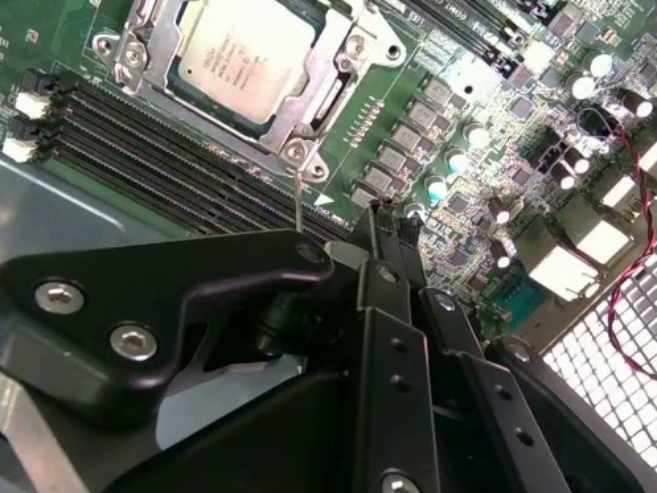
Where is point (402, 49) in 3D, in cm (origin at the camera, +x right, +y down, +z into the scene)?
(2.7, -7.3, 19.5)

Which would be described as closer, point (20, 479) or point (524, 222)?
point (20, 479)

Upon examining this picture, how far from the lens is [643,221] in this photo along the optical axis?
0.20m

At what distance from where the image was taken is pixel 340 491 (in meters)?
0.07

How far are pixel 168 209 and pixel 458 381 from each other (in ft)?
0.56

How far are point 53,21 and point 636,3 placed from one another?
213mm

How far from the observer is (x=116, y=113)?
0.21 metres

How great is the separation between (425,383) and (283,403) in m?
0.02

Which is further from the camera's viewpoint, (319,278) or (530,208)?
(530,208)

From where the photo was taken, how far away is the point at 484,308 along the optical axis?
24.8cm

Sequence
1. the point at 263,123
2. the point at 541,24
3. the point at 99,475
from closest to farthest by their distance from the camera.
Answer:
the point at 99,475 < the point at 541,24 < the point at 263,123

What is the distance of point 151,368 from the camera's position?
0.07 metres

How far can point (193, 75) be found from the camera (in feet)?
0.65

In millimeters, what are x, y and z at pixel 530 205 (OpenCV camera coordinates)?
(87, -18, 223)

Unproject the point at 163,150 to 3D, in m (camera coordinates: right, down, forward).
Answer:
(-0.069, -0.040, 0.222)

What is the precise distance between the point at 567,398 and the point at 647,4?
0.15 meters

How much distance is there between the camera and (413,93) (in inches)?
8.02

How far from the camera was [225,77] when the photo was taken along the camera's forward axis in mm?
198

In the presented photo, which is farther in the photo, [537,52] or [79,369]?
[537,52]

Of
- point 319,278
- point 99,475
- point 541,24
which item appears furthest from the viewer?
point 541,24

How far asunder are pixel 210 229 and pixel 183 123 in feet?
0.15

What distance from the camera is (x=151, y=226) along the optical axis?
0.785 feet

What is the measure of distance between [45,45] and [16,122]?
0.03m
